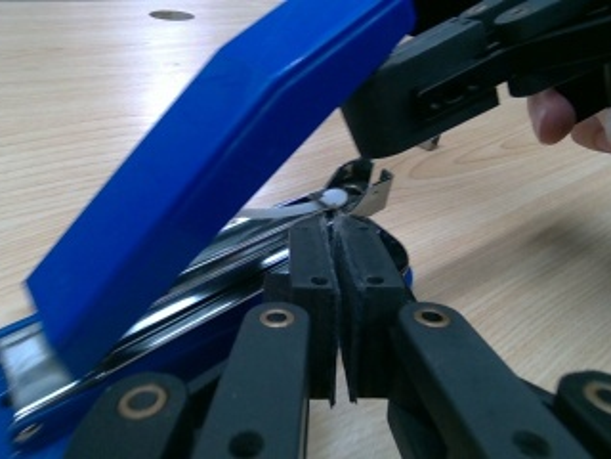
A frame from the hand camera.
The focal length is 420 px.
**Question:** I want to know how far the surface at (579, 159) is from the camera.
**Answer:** 10.7 in

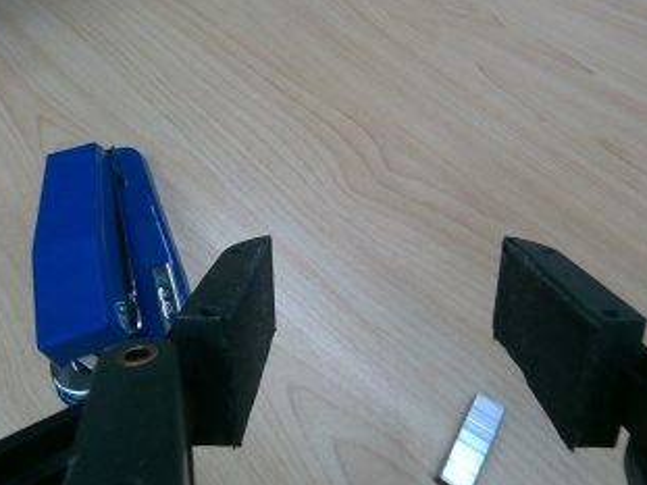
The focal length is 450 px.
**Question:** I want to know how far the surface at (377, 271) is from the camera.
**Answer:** 8.4 in

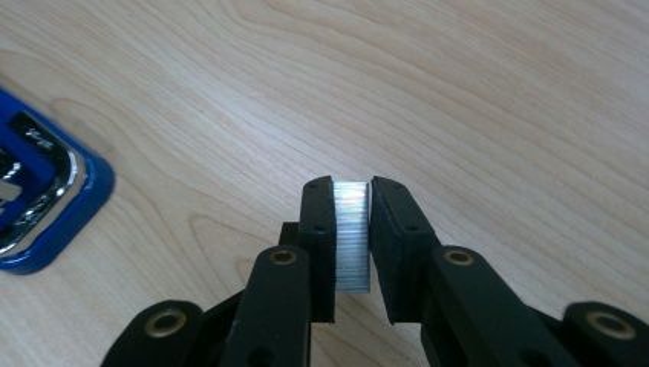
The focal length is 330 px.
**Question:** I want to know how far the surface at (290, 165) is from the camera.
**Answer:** 5.7 in

